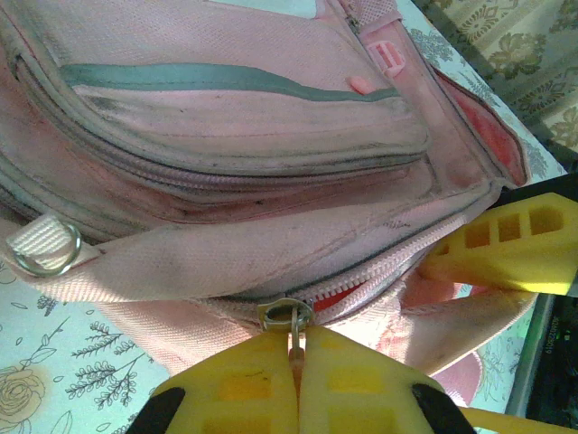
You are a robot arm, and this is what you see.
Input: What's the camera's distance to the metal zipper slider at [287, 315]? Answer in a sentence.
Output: In camera coordinates, the metal zipper slider at [287, 315] has a depth of 9.2 cm.
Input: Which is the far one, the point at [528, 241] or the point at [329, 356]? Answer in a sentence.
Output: Of the point at [528, 241] and the point at [329, 356], the one with the larger depth is the point at [528, 241].
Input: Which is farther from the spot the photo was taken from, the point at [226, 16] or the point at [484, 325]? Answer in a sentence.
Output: In terms of distance to the camera, between the point at [226, 16] and the point at [484, 325] the larger belongs to the point at [226, 16].
